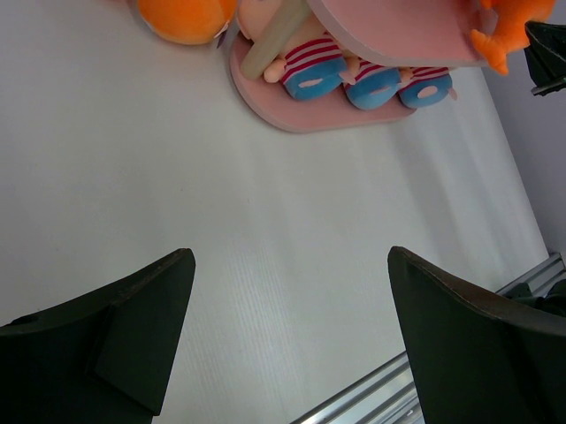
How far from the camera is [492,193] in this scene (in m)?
0.757

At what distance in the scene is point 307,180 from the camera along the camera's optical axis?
502 mm

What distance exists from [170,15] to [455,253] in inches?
23.38

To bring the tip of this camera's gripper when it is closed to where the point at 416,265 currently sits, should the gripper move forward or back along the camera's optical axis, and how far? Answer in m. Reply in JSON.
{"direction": "back", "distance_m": 0.033}

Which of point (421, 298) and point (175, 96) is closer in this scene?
point (421, 298)

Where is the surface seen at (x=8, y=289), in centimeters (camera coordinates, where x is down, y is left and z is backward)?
(6.8, 24.8, -30.3)

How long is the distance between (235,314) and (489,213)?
606 mm

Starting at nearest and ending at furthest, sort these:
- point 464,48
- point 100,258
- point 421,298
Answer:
point 421,298 → point 100,258 → point 464,48

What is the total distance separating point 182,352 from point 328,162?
330 mm

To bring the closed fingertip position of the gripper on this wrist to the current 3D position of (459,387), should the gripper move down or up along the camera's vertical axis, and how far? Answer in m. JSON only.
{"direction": "down", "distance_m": 0.025}

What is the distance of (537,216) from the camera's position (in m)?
0.870

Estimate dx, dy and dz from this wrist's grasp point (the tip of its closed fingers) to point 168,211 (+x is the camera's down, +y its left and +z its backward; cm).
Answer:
(-2.0, 13.6, -24.1)

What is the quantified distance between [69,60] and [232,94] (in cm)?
18.9

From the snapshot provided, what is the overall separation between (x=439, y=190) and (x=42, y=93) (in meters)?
0.629

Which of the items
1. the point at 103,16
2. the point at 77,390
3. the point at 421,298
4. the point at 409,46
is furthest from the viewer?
the point at 103,16

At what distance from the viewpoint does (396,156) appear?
0.617 metres

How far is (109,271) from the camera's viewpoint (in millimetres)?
346

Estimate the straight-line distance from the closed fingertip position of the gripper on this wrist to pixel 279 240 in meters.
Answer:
0.307

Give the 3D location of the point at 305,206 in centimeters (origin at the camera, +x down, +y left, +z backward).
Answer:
(-0.9, -2.5, -49.0)

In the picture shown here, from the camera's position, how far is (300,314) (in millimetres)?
446

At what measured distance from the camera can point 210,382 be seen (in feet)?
1.218

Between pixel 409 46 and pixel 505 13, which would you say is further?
pixel 505 13

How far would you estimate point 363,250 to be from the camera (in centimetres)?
52.6

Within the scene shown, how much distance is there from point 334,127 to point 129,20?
31.0 centimetres

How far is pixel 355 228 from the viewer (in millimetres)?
527

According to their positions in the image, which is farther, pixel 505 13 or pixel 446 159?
pixel 446 159

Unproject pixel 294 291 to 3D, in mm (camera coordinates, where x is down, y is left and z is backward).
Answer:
(103, -8, -449)
